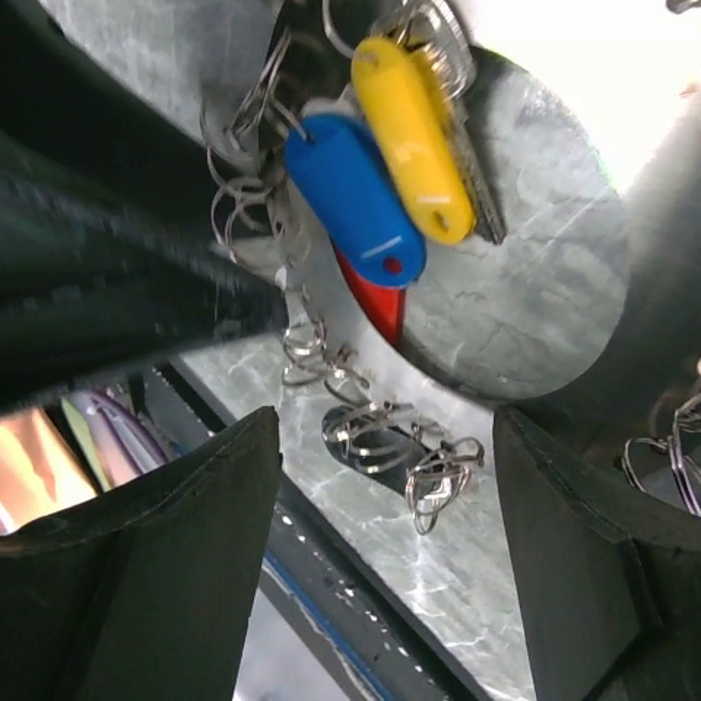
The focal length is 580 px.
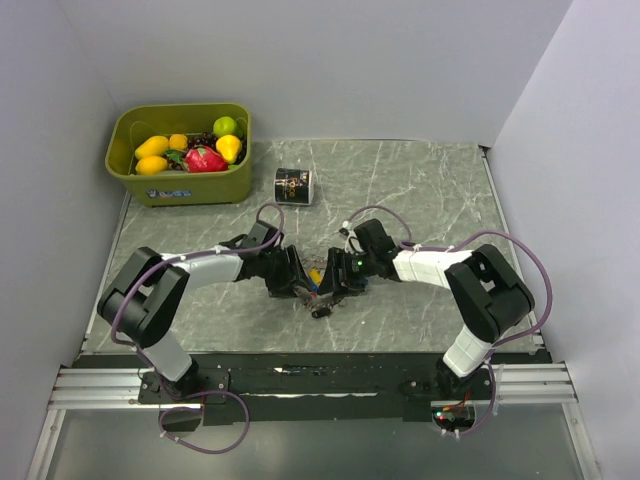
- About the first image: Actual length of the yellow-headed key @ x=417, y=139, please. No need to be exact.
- 47 mm
